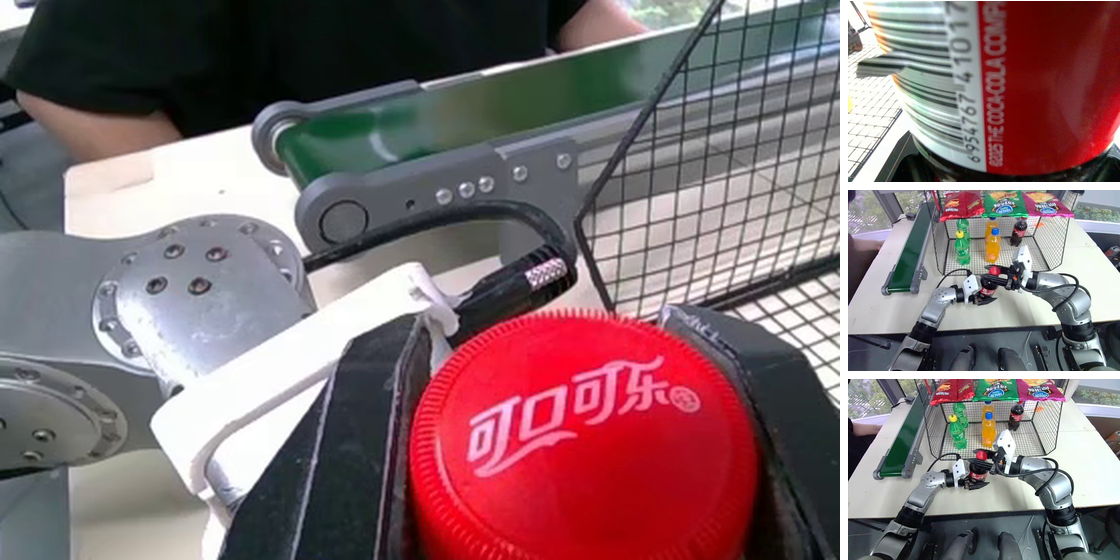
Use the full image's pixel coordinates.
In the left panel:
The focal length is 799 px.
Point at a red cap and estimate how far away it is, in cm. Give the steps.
Position in the image: (582, 490)
Opposite edges: (412, 495), (754, 495)
Apparent size = 754 - 412 = 342 px
Physical size ~ 2.9 cm
Depth = focal length * physical size / apparent size = 799 * 2.9 / 342 = 6.8 cm
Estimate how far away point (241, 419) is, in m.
0.128
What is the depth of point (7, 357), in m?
0.196
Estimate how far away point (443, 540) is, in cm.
6.6
